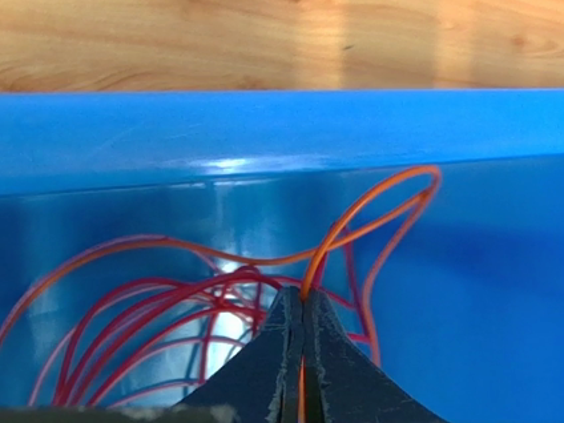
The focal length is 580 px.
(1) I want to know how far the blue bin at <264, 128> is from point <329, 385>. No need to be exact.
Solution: 0.04m
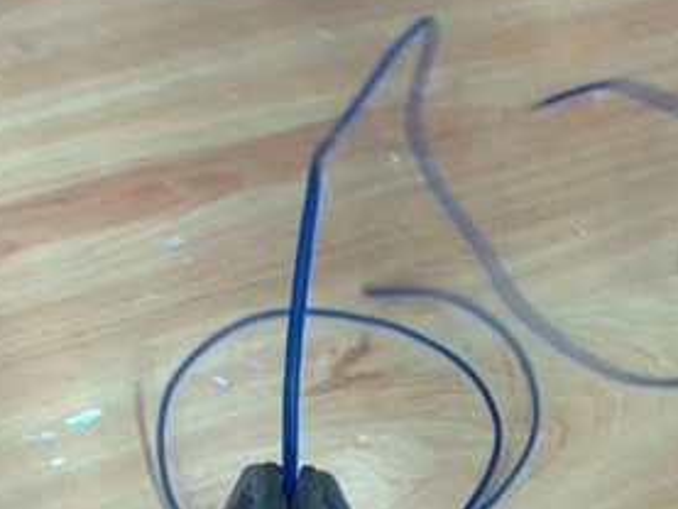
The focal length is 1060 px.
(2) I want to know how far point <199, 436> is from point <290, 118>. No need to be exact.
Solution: 0.09m
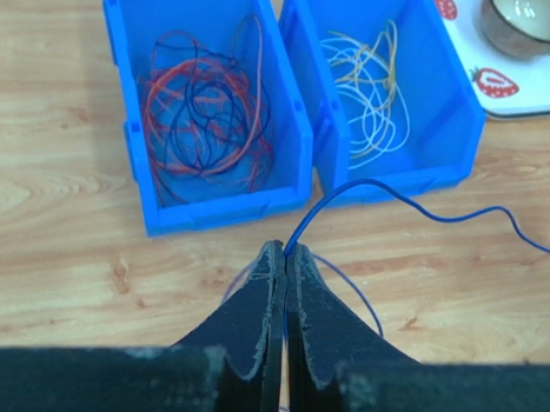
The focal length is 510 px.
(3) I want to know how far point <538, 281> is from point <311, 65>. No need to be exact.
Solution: 0.34m
